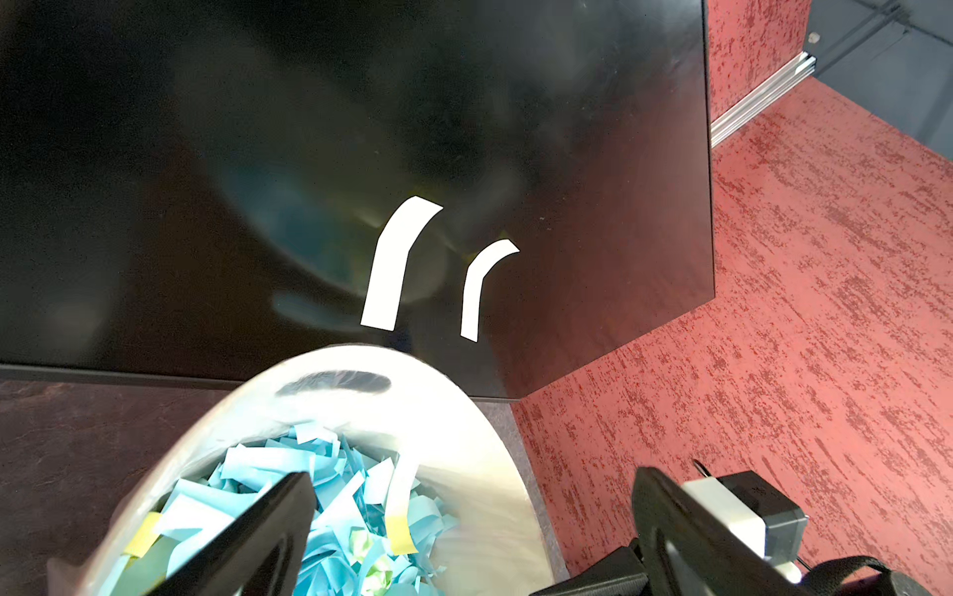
What side-to-side motion aligns the claw with the curled pale yellow sticky note at x=150, y=537 in cm?

Left: 18.0 cm.

How far ahead along the tool axis is the curled pale yellow sticky note at x=150, y=537 from the TCP in cm?

Approx. 4.7 cm.

